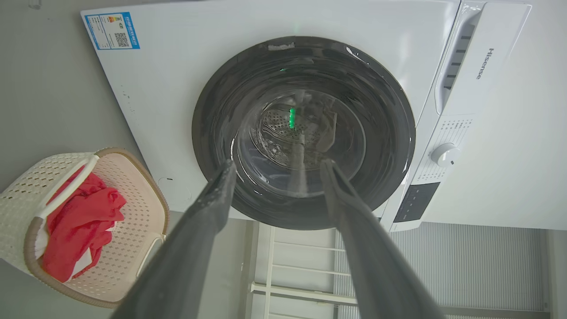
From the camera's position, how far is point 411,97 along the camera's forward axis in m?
0.436

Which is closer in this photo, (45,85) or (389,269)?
(389,269)

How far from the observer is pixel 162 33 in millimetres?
437

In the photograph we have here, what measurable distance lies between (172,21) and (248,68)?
0.180 m

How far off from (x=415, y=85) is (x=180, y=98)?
0.513 m

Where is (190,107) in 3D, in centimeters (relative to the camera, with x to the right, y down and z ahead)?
(-22.3, -10.7, 52.6)

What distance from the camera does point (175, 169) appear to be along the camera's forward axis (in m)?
0.662

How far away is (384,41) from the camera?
38.6 centimetres

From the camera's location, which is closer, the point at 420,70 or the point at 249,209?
the point at 420,70

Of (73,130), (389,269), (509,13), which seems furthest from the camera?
(73,130)

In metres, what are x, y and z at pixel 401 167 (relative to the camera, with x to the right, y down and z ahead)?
(0.269, 0.036, 0.488)

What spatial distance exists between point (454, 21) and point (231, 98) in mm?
431

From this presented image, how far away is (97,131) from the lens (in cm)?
52.5

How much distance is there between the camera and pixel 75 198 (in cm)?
40.2

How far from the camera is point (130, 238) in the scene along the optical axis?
0.558 metres

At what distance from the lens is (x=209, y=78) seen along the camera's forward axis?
0.472 metres

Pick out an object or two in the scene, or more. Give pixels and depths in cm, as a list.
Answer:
- basket (133, 195): 55.1 cm

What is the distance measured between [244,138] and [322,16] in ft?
1.043
